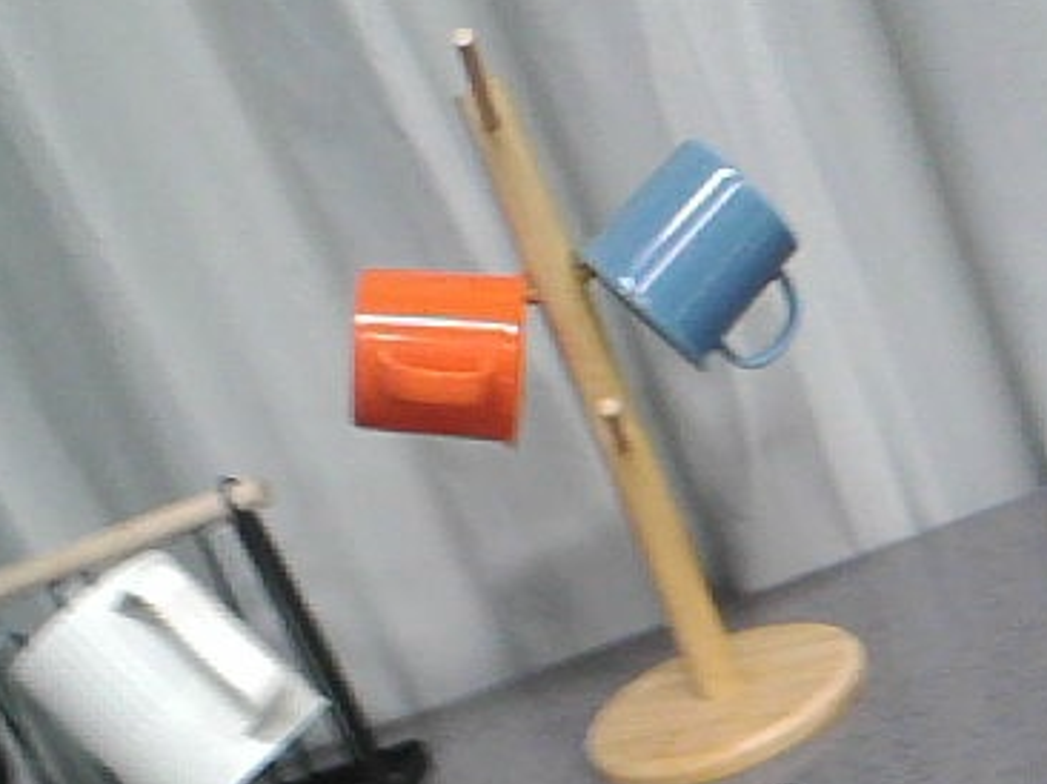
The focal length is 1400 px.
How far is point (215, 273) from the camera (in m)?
0.729
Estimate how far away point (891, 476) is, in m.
0.779
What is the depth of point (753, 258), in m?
0.581
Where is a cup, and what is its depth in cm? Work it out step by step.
Location: (693, 250)
Edges: (655, 331), (770, 204)
Apparent size = √((770 − 655)² + (331 − 204)²) = 171 px
Physical size ≈ 7.0 cm
Depth = focal length × physical size / apparent size = 1400 × 7.0 / 171 = 57.3 cm
